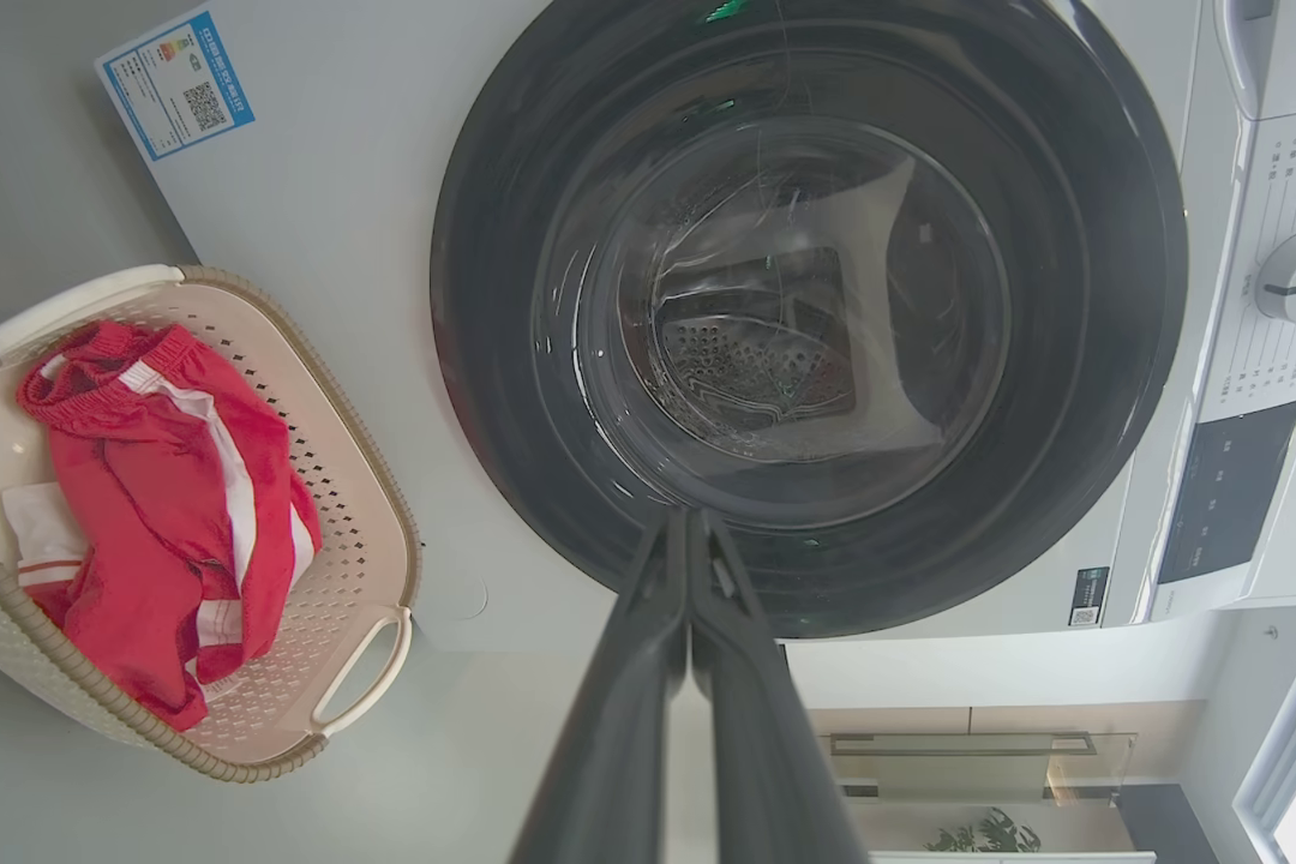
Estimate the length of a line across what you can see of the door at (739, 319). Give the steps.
Actual span ≈ 41.4 cm
Edges: (435, 319), (1181, 319)
Span in the image = 1181 - 435 = 746 px
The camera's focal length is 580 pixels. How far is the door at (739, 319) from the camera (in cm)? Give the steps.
Depth = focal length · actual span / span in the image = 580 · 41.4 / 746 = 32.2 cm
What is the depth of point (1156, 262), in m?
0.282
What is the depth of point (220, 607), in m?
0.353
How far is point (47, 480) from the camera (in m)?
0.314
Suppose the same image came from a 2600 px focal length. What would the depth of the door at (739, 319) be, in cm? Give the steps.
Depth = focal length · actual span / span in the image = 2600 · 41.4 / 746 = 144.3 cm
